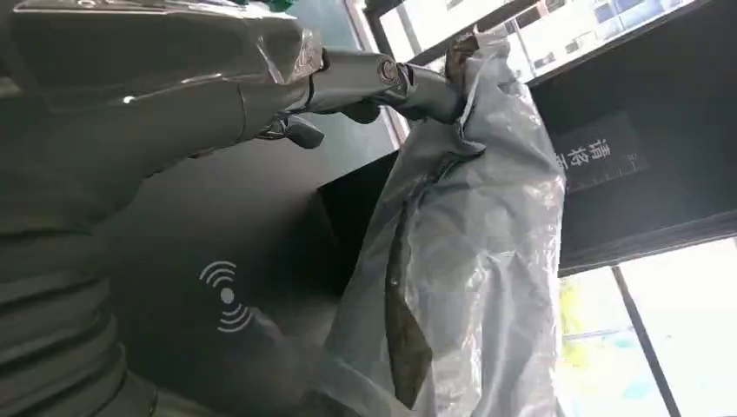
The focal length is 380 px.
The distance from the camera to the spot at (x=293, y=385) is 31.7 cm.
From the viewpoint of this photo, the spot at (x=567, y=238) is 35.3 cm away.
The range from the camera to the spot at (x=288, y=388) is 31.1 cm.
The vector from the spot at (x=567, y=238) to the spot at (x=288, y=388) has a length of 28.4 cm.
